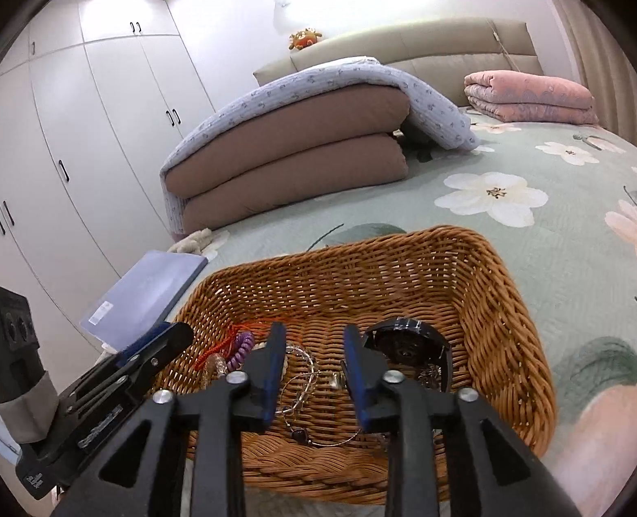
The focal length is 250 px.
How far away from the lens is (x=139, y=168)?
42.73 inches

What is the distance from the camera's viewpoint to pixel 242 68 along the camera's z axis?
1.428 meters

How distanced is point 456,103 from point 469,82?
214mm

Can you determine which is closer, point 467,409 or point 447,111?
point 467,409

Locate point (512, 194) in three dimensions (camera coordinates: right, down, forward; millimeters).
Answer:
(304, -102, 297)

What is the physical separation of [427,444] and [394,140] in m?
0.543

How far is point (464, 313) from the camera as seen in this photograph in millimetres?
171

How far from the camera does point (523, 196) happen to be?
282 mm

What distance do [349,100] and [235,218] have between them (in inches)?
15.30

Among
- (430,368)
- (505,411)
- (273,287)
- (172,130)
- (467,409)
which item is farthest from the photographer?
(172,130)

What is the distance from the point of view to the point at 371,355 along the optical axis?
0.310ft

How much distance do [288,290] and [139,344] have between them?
15.0 centimetres

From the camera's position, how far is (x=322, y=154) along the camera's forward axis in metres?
0.491

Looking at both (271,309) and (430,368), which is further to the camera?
(271,309)

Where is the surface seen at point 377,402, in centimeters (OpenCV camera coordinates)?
(2.0, 4.8, 7.1)

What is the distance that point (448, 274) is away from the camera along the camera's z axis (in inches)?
7.59

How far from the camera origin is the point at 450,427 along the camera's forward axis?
0.060 metres

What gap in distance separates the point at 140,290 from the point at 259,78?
1.584 meters

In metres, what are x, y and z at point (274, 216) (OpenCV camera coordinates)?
(-0.098, -0.093, 0.547)

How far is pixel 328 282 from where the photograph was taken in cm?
23.1

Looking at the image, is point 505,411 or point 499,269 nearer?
point 505,411

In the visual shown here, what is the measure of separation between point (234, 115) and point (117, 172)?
100.5cm

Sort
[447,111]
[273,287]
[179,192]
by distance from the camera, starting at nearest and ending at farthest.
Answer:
[273,287], [447,111], [179,192]
